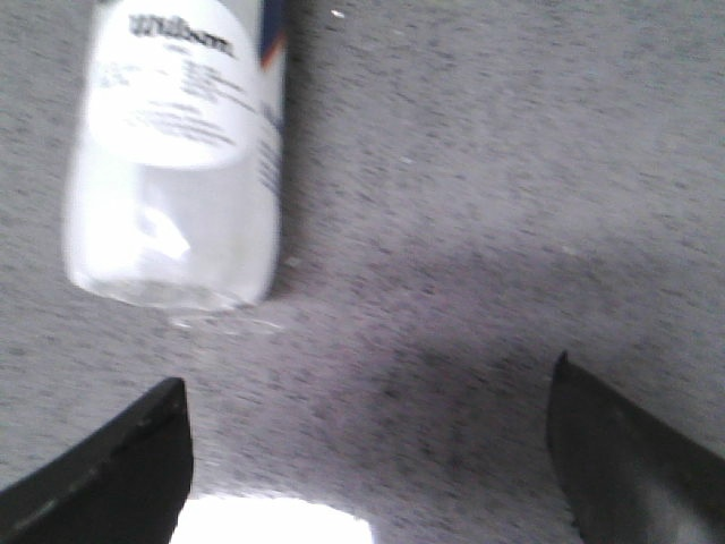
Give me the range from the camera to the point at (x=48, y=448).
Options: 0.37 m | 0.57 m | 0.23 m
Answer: 0.23 m
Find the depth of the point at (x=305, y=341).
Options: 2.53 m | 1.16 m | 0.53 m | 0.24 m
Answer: 0.24 m
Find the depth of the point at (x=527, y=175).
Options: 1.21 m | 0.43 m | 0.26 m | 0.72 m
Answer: 0.26 m
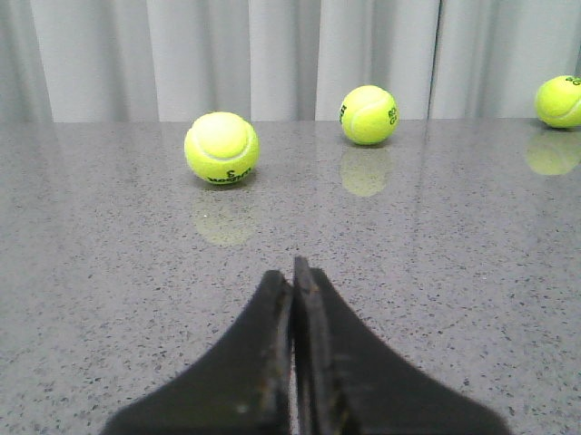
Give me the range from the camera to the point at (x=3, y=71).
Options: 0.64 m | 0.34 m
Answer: 0.64 m
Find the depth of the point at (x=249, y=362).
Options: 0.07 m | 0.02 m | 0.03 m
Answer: 0.07 m
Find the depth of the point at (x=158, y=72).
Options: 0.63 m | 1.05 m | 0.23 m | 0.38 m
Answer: 0.63 m
